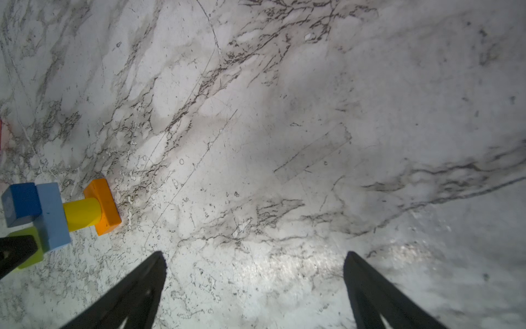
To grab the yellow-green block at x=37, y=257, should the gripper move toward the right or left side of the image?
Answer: left
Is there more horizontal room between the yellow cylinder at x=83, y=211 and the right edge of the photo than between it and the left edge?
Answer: yes
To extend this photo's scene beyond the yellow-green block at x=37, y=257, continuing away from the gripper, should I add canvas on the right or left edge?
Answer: left
